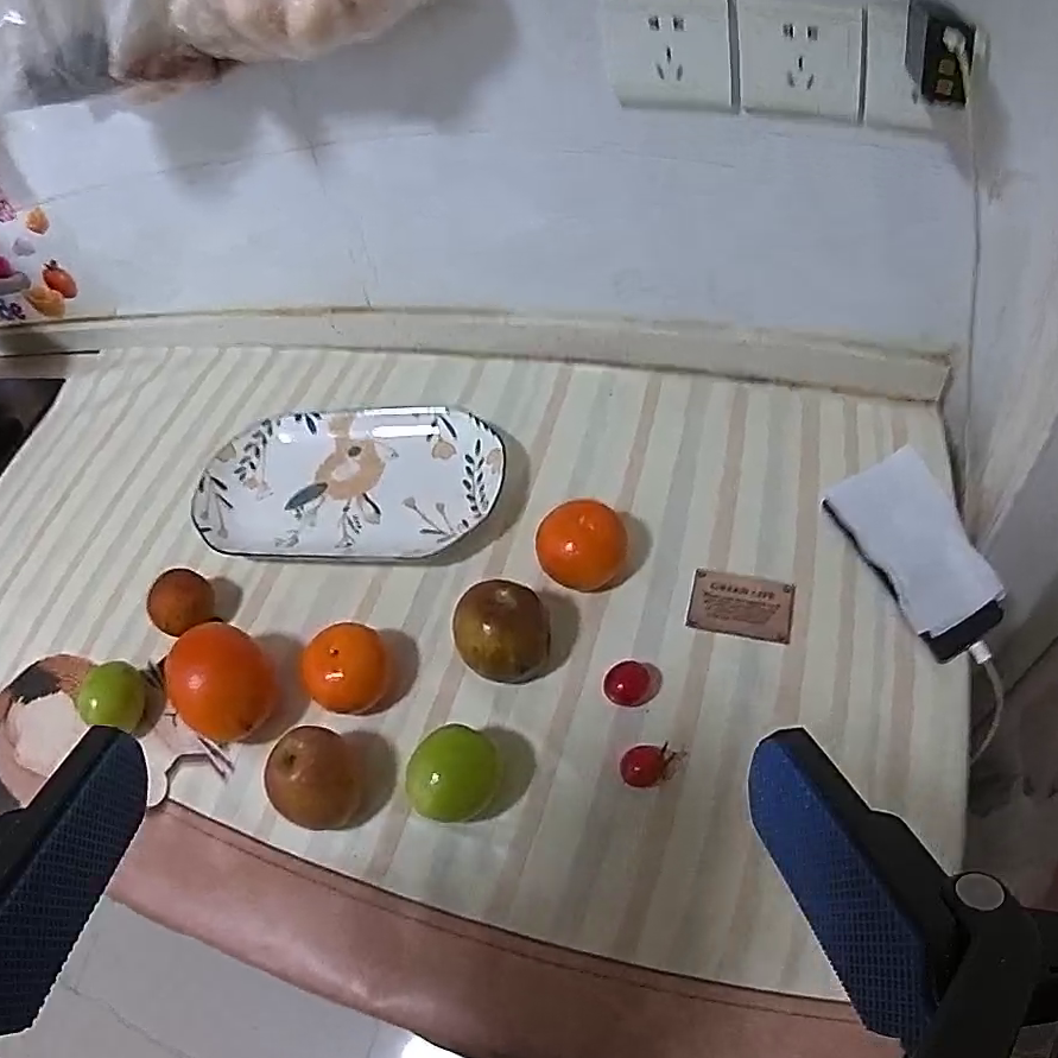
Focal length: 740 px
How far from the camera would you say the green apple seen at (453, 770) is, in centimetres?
Approx. 42.0 cm
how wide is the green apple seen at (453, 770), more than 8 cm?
No
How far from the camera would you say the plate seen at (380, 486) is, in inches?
Approx. 24.7 in
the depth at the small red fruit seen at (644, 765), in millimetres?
Approx. 424 mm
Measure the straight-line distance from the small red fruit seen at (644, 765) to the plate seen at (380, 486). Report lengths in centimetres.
Approx. 32.4 cm
